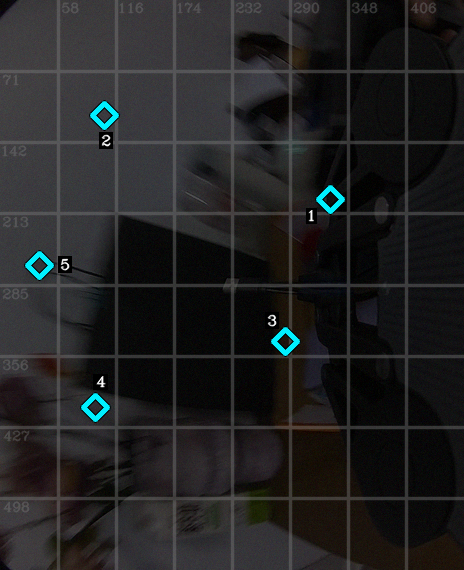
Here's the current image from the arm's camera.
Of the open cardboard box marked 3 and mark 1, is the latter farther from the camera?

Nope.

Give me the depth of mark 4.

34.1 cm.

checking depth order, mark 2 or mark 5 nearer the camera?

Mark 5.

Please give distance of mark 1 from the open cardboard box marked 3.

30.0 cm.

